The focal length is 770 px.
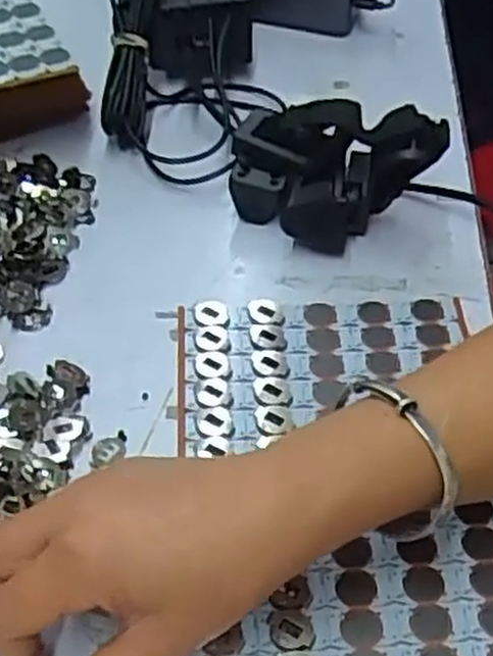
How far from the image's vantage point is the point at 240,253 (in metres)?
0.474

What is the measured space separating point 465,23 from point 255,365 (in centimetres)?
75.3

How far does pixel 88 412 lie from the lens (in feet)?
1.281

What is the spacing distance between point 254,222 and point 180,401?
0.457 ft

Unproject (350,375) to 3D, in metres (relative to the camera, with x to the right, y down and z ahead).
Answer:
(0.055, 0.026, 0.404)

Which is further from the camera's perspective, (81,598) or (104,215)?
(104,215)

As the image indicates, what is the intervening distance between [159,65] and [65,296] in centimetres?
20.7

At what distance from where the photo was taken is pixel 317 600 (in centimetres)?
31.8

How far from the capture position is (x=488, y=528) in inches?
13.41

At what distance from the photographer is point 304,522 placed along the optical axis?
0.272 m

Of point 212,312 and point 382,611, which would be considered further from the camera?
point 212,312

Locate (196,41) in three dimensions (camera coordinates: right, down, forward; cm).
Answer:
(-3.2, -18.7, 55.9)

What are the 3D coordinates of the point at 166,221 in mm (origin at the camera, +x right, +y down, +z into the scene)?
(-48, -63, 498)

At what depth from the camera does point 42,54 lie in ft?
1.641

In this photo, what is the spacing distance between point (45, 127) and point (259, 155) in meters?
0.157

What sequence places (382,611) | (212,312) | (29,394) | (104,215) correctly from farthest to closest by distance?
(104,215)
(212,312)
(29,394)
(382,611)

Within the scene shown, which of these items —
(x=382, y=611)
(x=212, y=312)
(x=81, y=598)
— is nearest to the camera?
(x=81, y=598)

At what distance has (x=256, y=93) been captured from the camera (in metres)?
0.573

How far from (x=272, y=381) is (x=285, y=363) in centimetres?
1.5

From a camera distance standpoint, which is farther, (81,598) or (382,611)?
(382,611)

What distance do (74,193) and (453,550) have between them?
0.314m

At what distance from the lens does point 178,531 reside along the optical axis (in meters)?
0.264

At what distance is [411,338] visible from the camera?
1.377 ft
